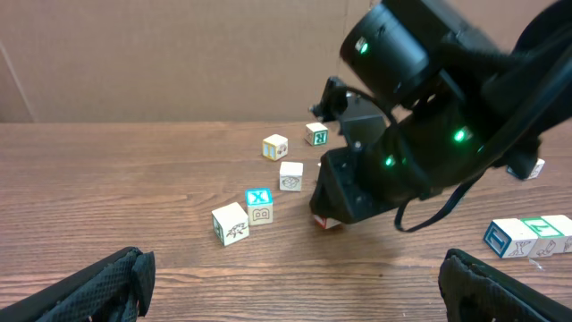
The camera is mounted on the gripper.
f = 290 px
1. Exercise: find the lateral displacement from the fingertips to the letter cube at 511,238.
23.3 cm to the right
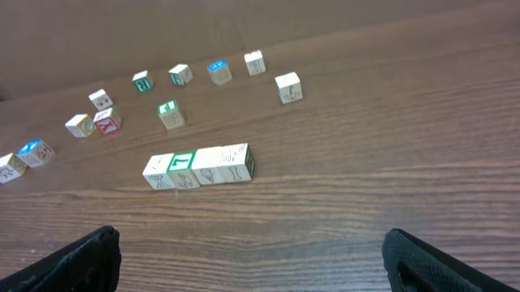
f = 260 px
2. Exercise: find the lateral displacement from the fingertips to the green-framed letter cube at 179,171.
8.3 cm to the left
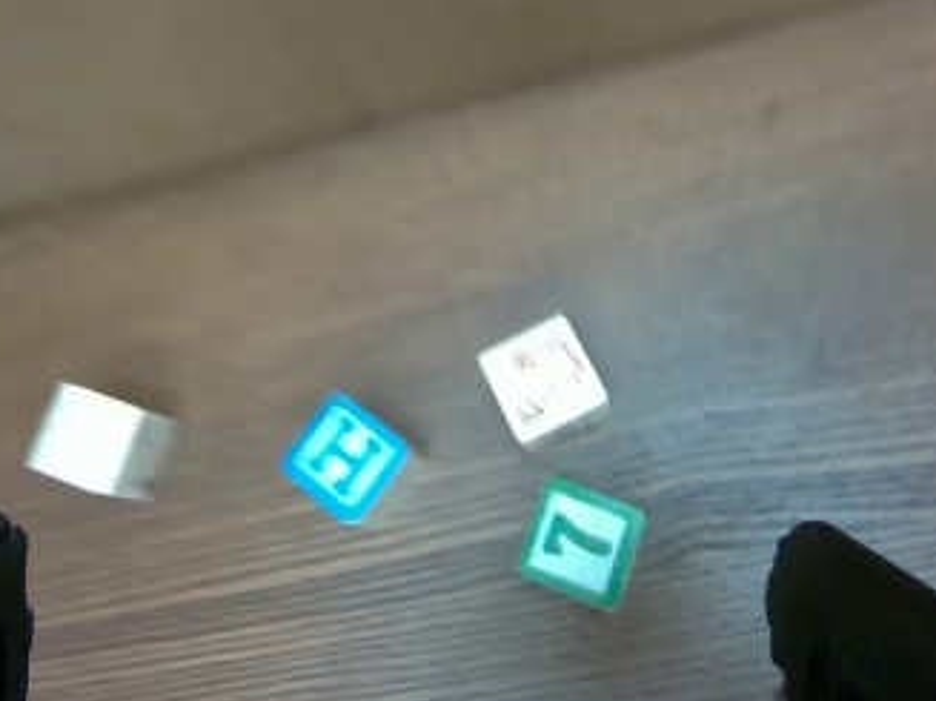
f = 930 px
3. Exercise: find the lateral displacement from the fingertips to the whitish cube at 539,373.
3.5 cm to the right
